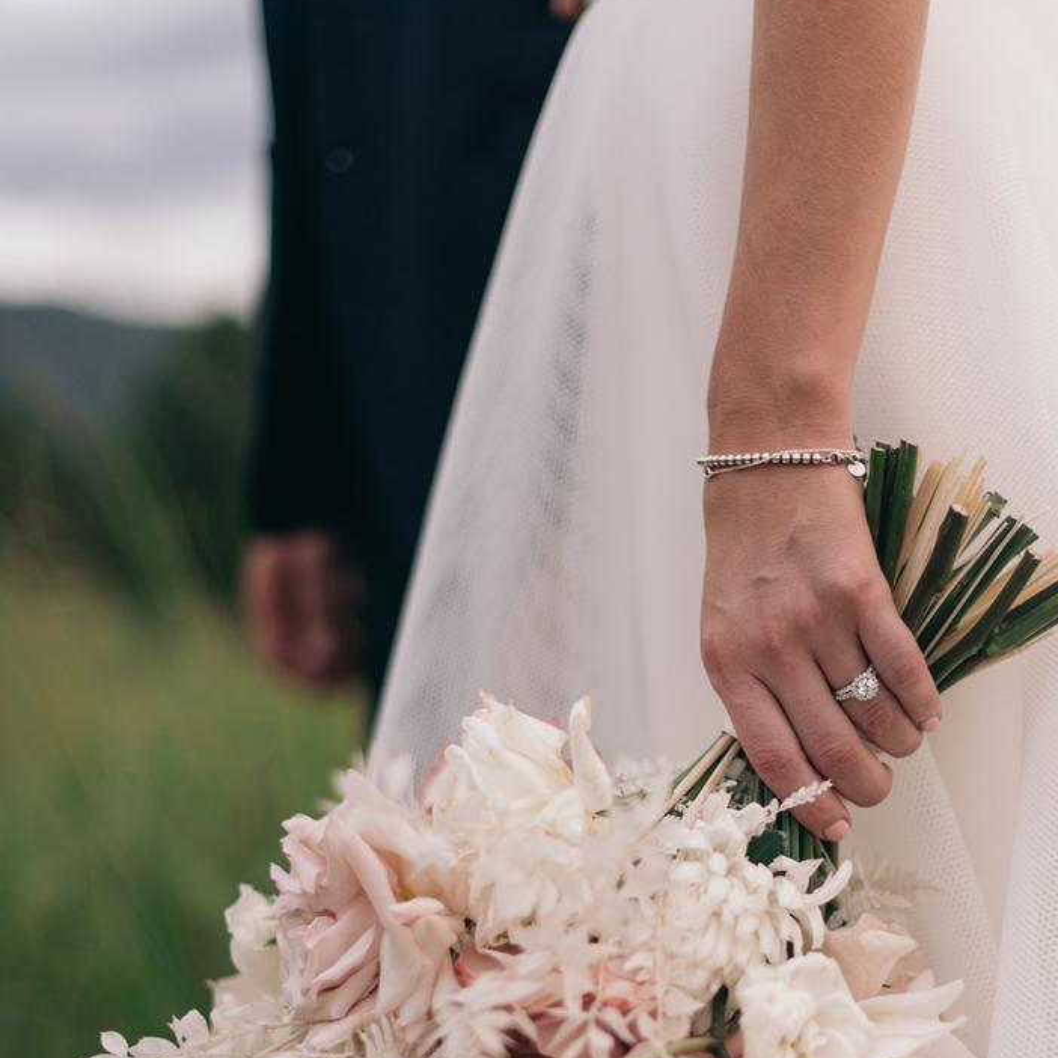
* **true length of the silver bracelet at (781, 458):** 6.8 centimeters.
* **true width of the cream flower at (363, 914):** 8.9 centimeters.
